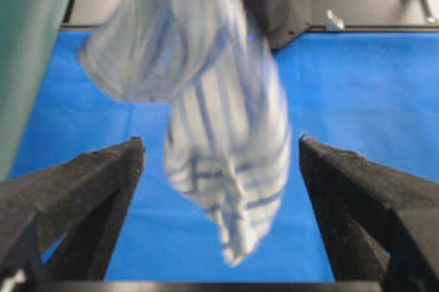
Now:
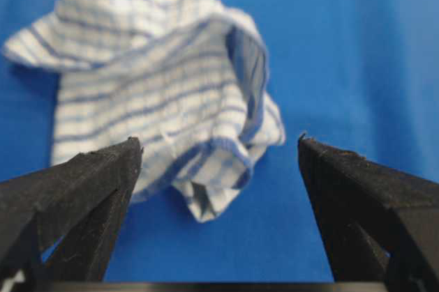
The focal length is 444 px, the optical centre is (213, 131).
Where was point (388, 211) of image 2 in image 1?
on the gripper
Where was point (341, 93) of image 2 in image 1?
[303, 218]
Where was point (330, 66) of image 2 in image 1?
[297, 202]
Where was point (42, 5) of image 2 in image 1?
hidden
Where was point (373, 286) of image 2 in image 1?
on the gripper
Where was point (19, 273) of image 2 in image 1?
on the gripper
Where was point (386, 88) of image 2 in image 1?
hidden
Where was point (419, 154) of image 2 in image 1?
hidden
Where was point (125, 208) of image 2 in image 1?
on the gripper
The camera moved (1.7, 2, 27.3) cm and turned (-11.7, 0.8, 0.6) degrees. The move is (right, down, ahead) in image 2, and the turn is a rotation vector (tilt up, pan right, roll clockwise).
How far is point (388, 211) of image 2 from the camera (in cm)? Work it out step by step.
Match in image 1: it moves with the camera, so can't triangulate
Depth ~ 9.1 cm
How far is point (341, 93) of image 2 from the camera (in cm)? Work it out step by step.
Match in image 1: (303, 218)
Lens distortion: small
Without the rotation = (303, 218) rotated by (11.7, -0.8, -0.6) degrees = (295, 125)
Parallax in x = 295 - 341 = -46 px
Pixels from centre = 295 - 213 = 82 px
Depth = (focal length * move right - pixels from centre * move ahead) / parallax = (444 * 1.7 - 82 * 27.3) / (-46) = (754.8 - 2238.6) / (-46) = -1483.8 / (-46) = 32.3 cm
